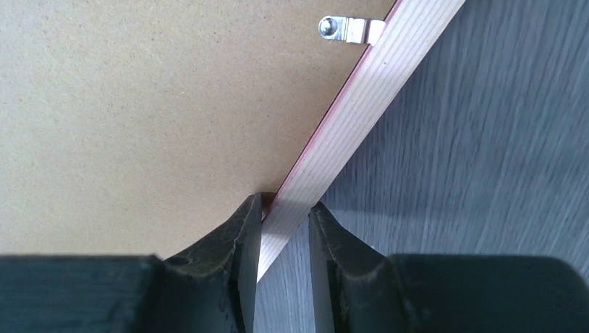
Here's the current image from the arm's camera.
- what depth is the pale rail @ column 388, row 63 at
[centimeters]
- 10.4 cm
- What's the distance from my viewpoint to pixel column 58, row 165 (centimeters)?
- 16.3 cm
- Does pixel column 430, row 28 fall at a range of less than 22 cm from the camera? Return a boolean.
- true
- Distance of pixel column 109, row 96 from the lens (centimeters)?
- 14.1 cm
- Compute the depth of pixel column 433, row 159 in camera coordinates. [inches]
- 5.3 in
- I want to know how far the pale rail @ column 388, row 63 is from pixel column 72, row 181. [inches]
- 6.7 in
